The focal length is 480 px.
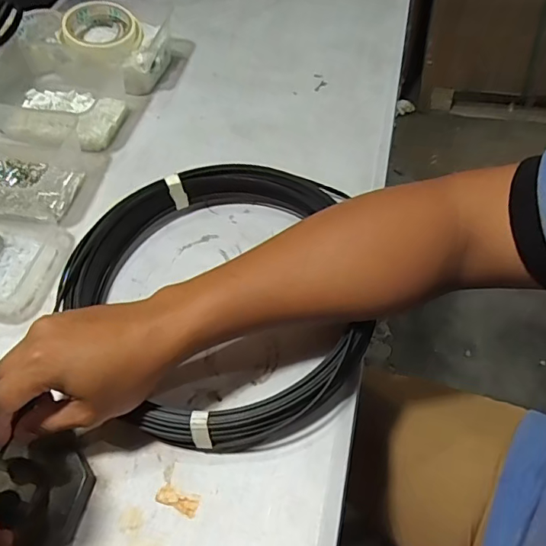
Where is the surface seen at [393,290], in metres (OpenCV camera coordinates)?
(0.087, 0.013, 0.348)

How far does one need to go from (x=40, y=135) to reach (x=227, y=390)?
16.28 inches

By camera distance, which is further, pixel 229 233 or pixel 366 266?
pixel 229 233

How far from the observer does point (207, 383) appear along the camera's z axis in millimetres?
410

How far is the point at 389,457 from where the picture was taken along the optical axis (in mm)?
507

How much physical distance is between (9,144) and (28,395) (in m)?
0.42

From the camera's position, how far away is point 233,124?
2.013 ft

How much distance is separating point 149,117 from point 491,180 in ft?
1.49

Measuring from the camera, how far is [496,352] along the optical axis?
1.15m

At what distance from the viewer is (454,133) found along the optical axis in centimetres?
162.7

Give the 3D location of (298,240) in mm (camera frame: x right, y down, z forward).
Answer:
(19, -24, 358)

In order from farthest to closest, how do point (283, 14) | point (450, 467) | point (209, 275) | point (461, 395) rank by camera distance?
point (283, 14) > point (461, 395) > point (450, 467) > point (209, 275)

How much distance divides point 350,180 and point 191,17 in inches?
15.73

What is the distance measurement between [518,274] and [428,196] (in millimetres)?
83

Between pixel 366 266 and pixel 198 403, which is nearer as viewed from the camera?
pixel 366 266

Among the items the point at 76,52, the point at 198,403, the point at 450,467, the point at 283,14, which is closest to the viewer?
the point at 198,403

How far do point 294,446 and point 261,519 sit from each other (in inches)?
2.28

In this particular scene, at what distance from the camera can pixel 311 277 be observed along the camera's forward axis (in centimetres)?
34.4

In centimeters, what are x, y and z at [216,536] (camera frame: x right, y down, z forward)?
(-4.1, 19.0, 34.1)

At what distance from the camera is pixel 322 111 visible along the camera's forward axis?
2.020ft

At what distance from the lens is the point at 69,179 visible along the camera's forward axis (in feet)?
1.84

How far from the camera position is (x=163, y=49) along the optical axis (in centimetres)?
65.6

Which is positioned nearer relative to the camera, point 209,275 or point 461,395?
point 209,275
